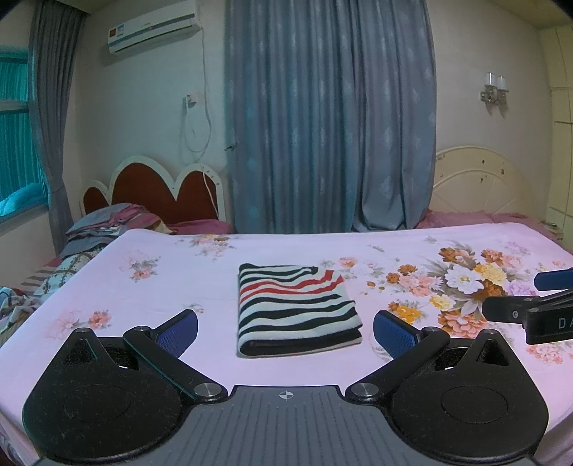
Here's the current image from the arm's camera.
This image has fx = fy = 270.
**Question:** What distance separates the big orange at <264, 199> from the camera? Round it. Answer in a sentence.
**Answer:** I can't tell, because I don't see any big orange.

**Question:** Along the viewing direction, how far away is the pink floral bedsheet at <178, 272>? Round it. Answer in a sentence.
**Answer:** The camera sees the pink floral bedsheet at <178, 272> at a depth of 0.7 m.

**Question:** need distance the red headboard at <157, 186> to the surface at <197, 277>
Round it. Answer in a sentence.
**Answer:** The direct distance between the red headboard at <157, 186> and the surface at <197, 277> works out to 1.5 m.

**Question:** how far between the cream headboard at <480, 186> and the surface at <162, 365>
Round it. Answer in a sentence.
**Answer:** The Euclidean distance from the cream headboard at <480, 186> to the surface at <162, 365> measures 2.4 m.

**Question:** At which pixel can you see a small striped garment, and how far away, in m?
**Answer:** <295, 308>, 0.5 m

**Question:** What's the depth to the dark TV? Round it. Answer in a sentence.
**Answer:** The camera can't see the dark TV from here.

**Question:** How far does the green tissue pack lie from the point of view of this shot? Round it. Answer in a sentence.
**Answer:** I'd need a view that shows the green tissue pack, and this one doesn't.

